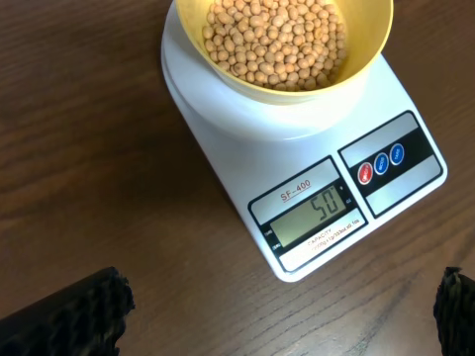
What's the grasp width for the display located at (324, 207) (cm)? 1.8 cm
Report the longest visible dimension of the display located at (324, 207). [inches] 2.0 in
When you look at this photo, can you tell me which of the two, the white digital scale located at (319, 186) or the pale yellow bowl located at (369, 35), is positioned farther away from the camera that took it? the white digital scale
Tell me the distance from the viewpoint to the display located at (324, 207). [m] 0.220 m
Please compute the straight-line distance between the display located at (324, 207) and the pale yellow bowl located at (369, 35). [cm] 11.2 cm
